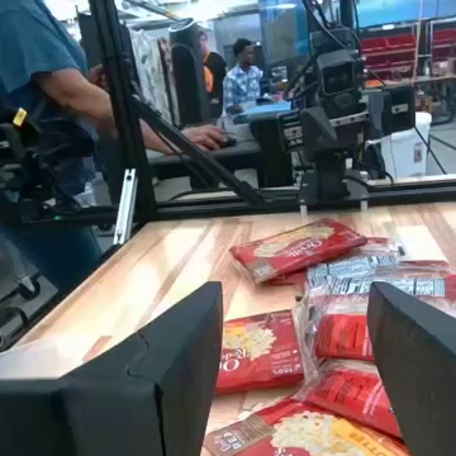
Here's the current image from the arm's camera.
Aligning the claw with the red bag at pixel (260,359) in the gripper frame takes 0.7 cm left and 17.4 cm down.
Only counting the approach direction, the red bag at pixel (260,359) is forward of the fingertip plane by 19.7 cm.
